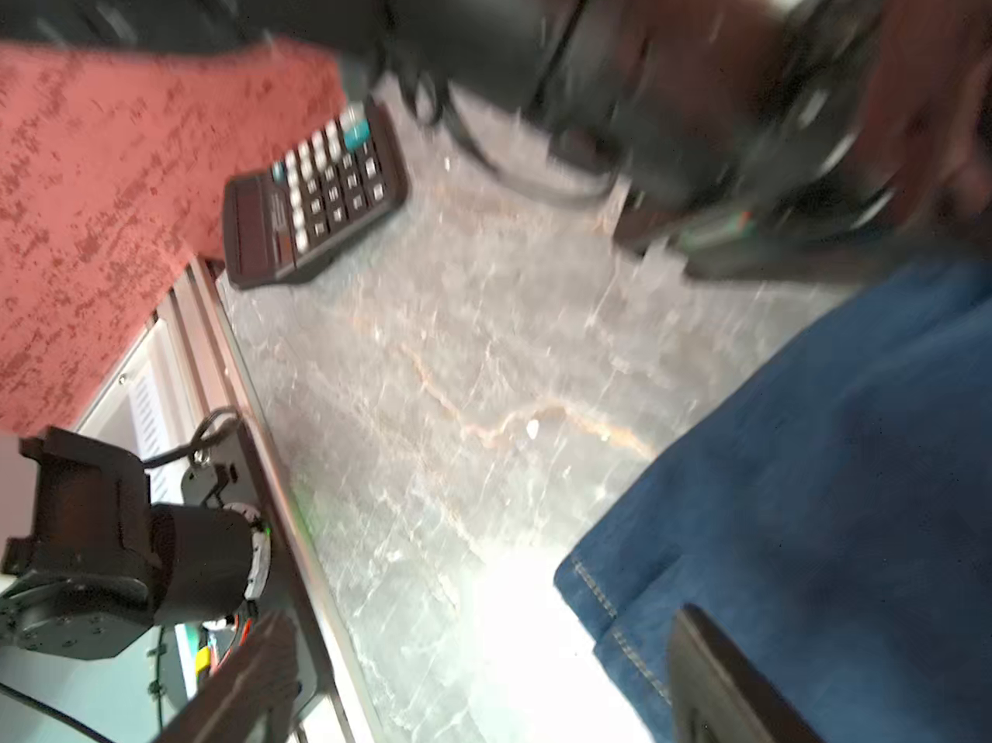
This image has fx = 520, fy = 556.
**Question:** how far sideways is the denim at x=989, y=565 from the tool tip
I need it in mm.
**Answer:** right: 146 millimetres

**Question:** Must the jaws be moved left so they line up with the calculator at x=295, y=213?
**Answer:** yes

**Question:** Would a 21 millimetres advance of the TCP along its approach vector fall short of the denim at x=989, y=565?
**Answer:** yes

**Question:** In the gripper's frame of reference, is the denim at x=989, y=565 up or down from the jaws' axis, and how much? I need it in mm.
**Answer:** down: 31 millimetres

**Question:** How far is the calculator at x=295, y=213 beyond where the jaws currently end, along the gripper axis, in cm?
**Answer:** 33.9 centimetres

